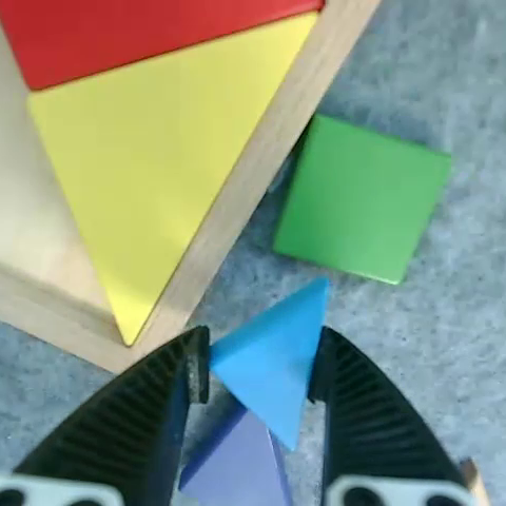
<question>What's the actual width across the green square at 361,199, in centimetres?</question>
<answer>3.6 cm</answer>
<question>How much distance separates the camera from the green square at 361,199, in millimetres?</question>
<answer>118 mm</answer>
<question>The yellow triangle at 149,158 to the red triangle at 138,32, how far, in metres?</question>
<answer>0.028 m</answer>
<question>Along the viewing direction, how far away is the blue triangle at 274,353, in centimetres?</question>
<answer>11.0 cm</answer>
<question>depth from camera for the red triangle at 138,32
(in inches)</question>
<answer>4.1 in</answer>
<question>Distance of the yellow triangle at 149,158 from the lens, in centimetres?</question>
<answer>11.5 cm</answer>
